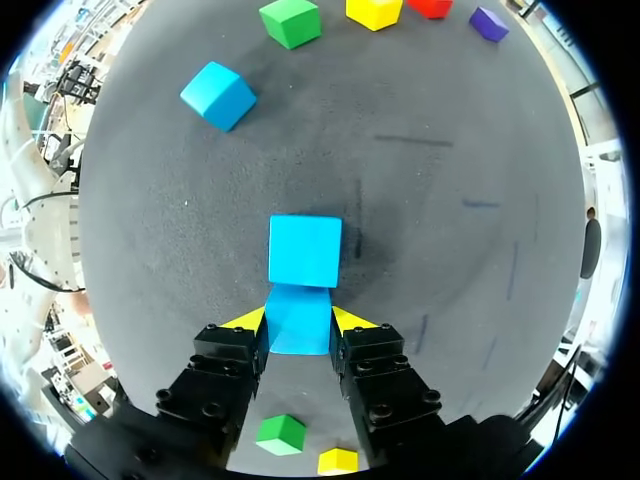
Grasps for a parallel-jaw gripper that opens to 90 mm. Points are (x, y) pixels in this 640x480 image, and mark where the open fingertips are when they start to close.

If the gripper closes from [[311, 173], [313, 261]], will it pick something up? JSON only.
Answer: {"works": false, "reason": "finger_hits_object"}

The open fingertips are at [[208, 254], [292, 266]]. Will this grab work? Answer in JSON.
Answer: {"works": false, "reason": "finger_hits_object"}

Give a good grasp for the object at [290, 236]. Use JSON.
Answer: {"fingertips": [[260, 243], [358, 247]]}

